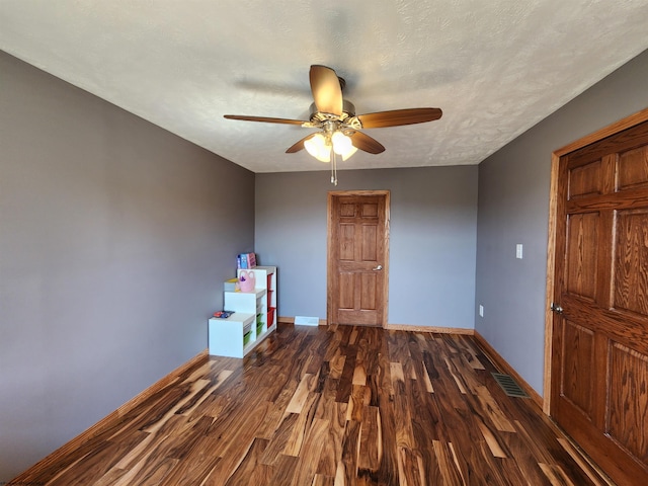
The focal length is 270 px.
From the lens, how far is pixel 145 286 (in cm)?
231

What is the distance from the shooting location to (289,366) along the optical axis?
9.46 ft

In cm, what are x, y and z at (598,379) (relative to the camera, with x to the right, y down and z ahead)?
(167, 83, 165)

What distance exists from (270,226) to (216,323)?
1.71m

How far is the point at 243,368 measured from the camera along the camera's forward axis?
9.30ft

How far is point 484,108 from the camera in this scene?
6.63 feet

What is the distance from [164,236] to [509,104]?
2.99m

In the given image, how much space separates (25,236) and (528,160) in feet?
12.0

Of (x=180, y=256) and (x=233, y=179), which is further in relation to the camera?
(x=233, y=179)

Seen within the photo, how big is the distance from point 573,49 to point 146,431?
3.43 metres

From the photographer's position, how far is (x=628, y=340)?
1472mm

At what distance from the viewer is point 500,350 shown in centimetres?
292

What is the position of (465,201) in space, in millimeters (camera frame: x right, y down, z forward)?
(1953, -567, 3760)

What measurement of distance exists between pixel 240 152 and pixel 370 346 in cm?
281

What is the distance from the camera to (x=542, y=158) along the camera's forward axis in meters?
2.21

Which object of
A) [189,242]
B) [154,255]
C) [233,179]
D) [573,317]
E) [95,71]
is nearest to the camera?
[95,71]

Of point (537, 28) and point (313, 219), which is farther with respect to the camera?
point (313, 219)

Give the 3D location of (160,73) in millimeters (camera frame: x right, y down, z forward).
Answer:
(-959, -995, 1596)

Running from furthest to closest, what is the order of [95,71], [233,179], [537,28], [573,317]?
[233,179]
[573,317]
[95,71]
[537,28]

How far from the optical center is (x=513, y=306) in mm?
2654

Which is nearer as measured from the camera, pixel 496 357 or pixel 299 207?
pixel 496 357

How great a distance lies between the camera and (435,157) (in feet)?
11.0

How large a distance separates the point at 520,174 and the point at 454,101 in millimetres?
1178
